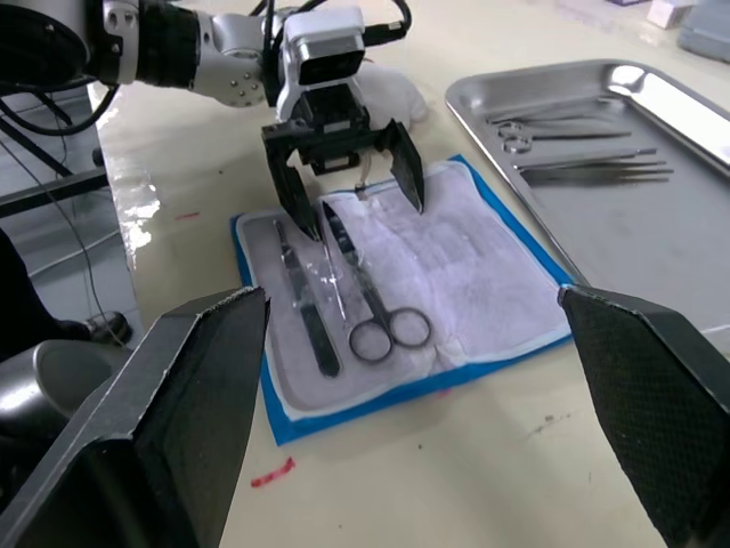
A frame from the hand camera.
Measured in 3D, the distance from point (683, 524) to point (399, 389) is 6.1 in.
The scene depth at point (683, 524) is 2.5 in.
The nearer to the camera, of point (653, 97) and point (402, 130), is point (402, 130).
In the real scene, point (394, 297) and point (653, 97) are separated by 14.4 in, point to point.
The distance from the camera to point (485, 106) comes out to 16.5 in.
Comparing how far point (394, 297) and point (176, 117) are from the camera, the nearer is point (394, 297).
